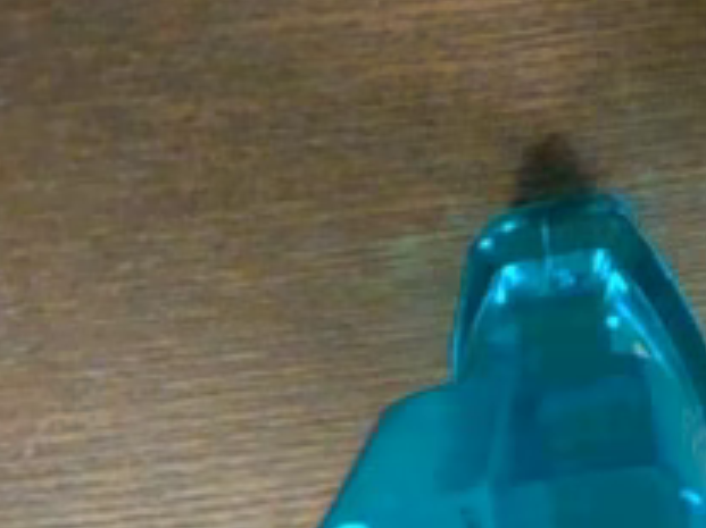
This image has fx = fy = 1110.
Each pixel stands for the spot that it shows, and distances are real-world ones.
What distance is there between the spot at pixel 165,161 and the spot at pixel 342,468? My estimate is 5.9 cm.
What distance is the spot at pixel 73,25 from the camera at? About 19.5 cm from the camera.
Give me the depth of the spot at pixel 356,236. Maybe 19.1 cm.
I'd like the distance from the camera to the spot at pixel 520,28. Somewhere near 17.9 cm.
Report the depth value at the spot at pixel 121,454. I'd estimate 20.7 cm.
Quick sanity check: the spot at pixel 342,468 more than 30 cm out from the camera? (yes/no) no
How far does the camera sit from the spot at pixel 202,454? Depth: 20.4 cm.
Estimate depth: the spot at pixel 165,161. I'd estimate 19.6 cm.
